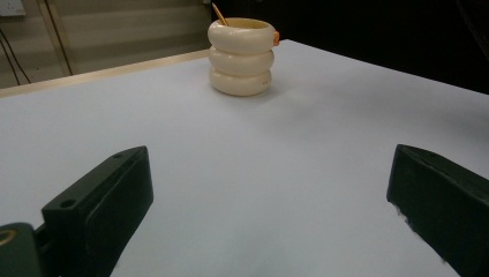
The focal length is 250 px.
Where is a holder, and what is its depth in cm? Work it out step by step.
Location: (240, 57)
Opposite edges: (210, 47), (273, 60)
Span in pixels = sqrt((273 - 210)^2 + (60 - 47)^2) = 64 px
True span: about 9.6 cm
Depth = focal length * true span / span in pixels = 250 * 9.6 / 64 = 37.5 cm
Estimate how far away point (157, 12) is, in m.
1.520
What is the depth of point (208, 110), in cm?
34.9
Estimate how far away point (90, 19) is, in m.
1.296
